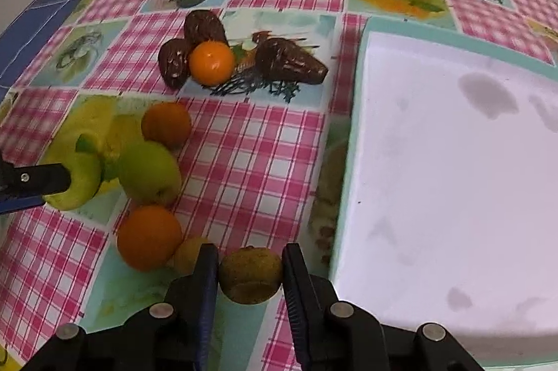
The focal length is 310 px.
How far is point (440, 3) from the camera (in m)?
0.250
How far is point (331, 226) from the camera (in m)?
0.175
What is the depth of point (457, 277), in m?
0.141
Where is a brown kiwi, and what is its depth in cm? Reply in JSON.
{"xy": [249, 276], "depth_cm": 10.4}
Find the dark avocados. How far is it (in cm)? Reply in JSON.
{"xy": [288, 61], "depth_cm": 21.2}
